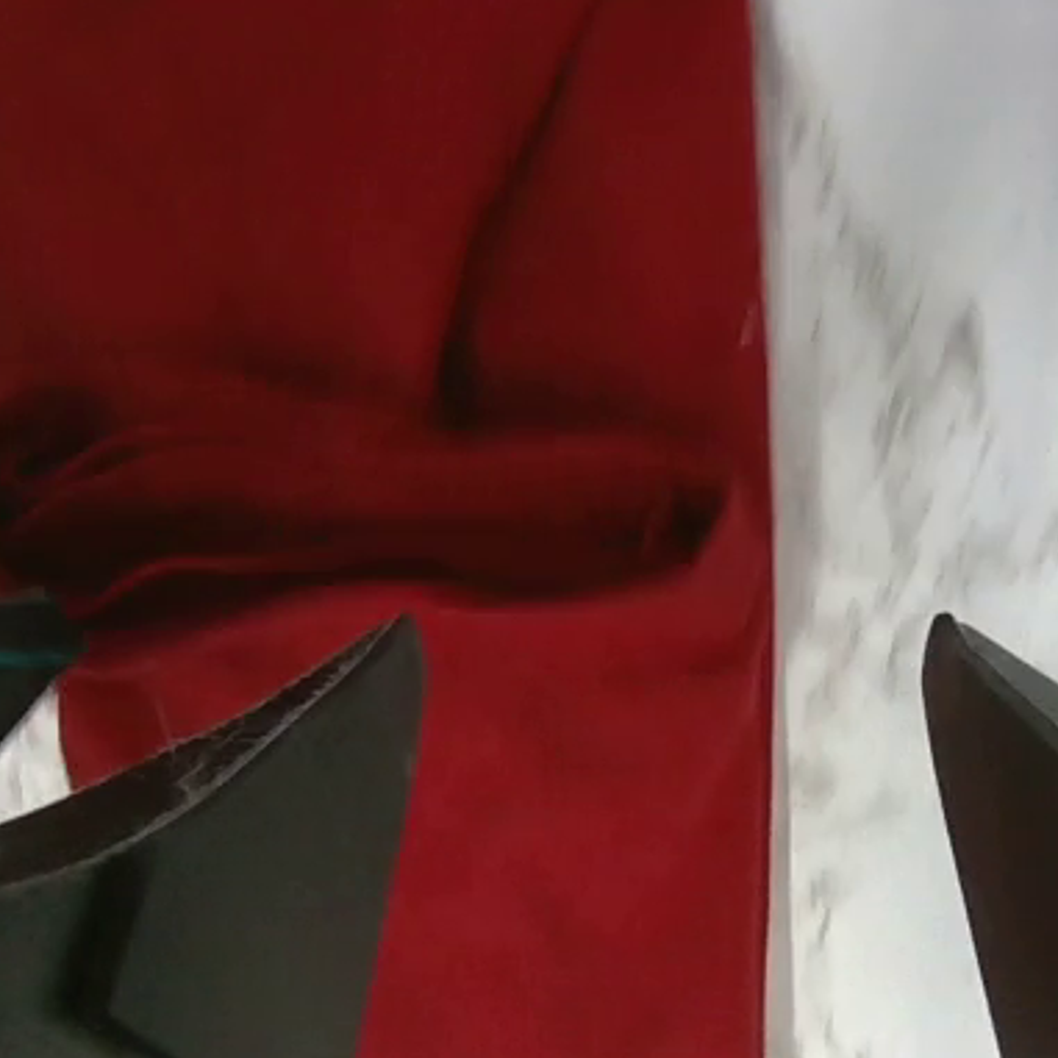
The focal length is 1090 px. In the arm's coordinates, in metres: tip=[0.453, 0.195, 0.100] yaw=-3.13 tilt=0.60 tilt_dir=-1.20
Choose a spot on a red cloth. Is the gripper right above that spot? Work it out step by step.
Red cloth: at (315, 165)
Where the gripper would land: (759, 492)
Error right in the image ≈ -0.083 m
Error up in the image ≈ 0.063 m
Image right, in the arm's axes = (cos(yaw), sin(yaw)) = (cos(-3.13), sin(-3.13)) = (-1.000, -0.012)
Image up, in the arm's axes = (-sin(yaw), cos(yaw)) = (0.012, -1.000)
Move = error right * image right + error up * image up = -0.083 * (-1.000, -0.012) + 0.063 * (0.012, -1.000) = (0.084, -0.062) m
Goal = tip + move = (0.453, 0.195) + (0.084, -0.062) = (0.537, 0.133) m
Distance to move = sqrt(0.084^2 + (-0.062)^2) = 0.104 m
Lined up (within 0.02 m)? 0.104 >= 0.02, so no
